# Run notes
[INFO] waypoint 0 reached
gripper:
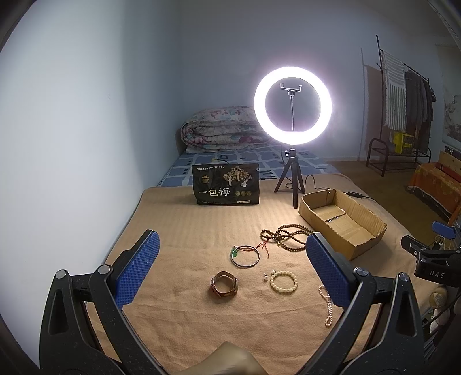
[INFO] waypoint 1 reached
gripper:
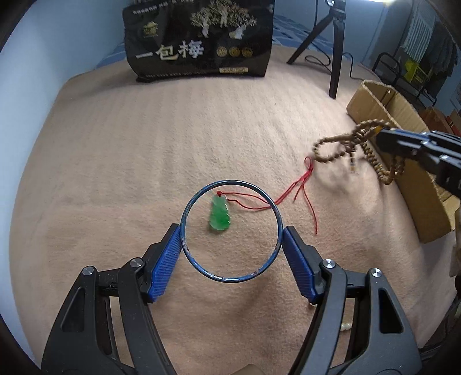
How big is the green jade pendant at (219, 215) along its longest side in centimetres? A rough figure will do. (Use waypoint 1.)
3
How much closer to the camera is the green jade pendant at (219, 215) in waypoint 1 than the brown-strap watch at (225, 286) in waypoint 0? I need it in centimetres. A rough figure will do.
19
